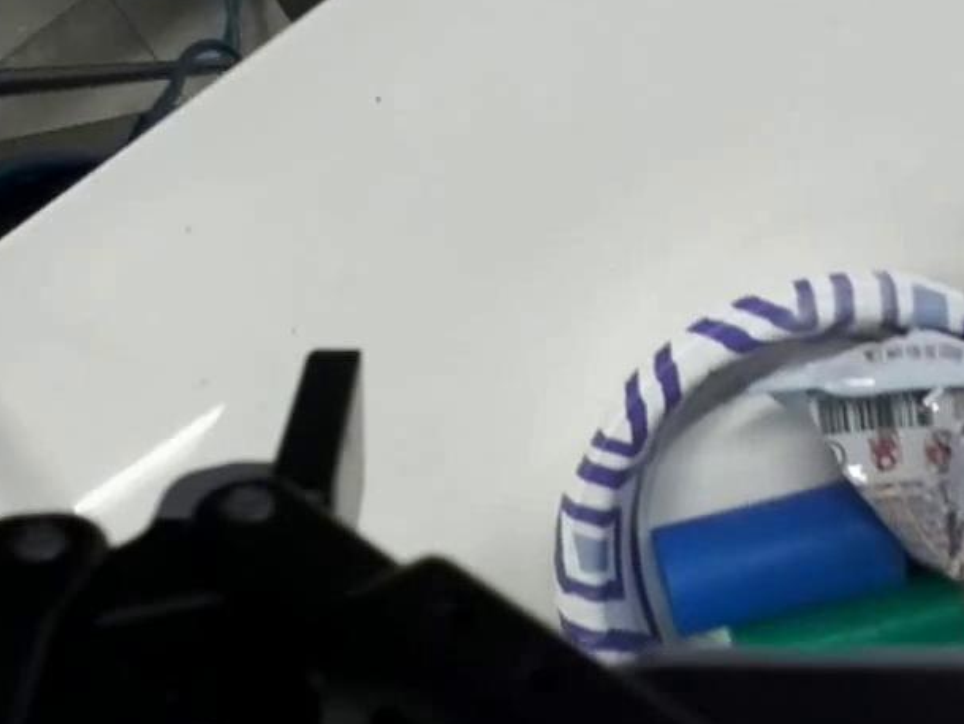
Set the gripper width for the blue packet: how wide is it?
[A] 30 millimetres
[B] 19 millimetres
[A]
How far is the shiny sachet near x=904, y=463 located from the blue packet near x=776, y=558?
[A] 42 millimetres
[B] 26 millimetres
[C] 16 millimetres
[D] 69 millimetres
[A]
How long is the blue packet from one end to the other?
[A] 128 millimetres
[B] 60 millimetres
[B]
